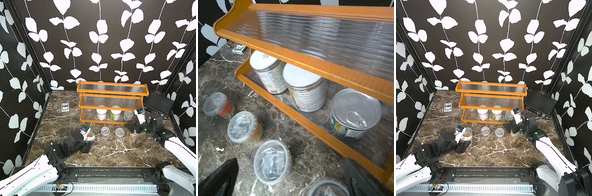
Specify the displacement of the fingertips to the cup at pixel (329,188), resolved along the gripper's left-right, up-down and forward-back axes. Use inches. Travel 2.3 inches right, 3.5 inches down and 1.1 inches forward.
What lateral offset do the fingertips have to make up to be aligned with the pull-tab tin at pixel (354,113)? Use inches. Close to 4.2 inches right.
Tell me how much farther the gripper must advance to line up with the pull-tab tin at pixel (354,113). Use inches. That'd be 3.6 inches.
